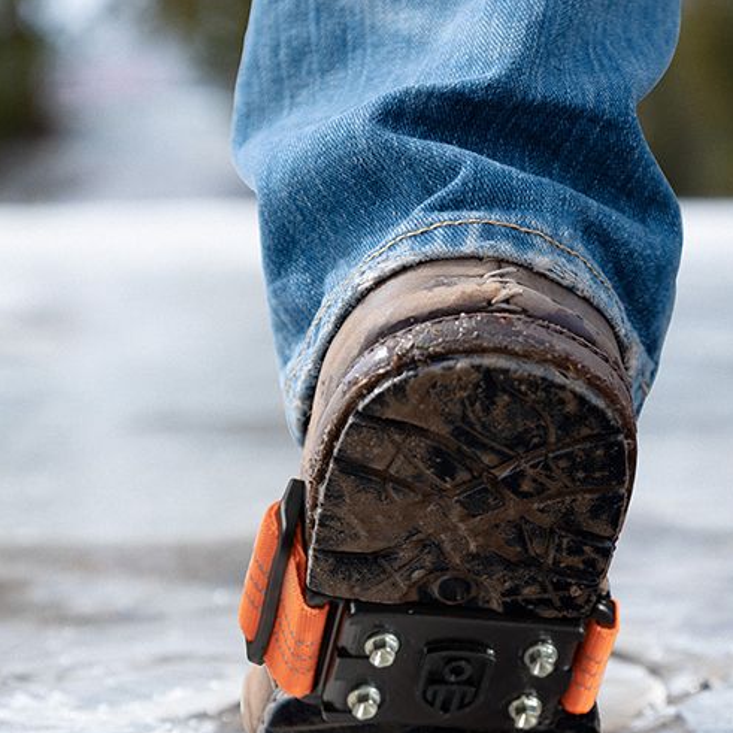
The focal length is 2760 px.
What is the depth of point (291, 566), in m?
0.707
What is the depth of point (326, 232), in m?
0.735
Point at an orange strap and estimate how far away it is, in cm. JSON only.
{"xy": [290, 614], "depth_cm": 70.8}
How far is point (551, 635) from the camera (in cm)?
71.4
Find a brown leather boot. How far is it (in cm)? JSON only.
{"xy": [444, 538], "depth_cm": 69.1}
